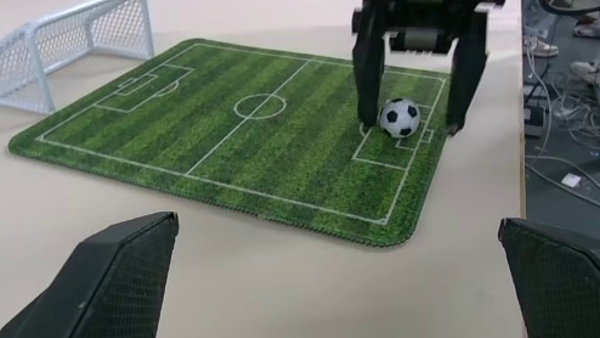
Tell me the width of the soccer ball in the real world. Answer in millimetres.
22

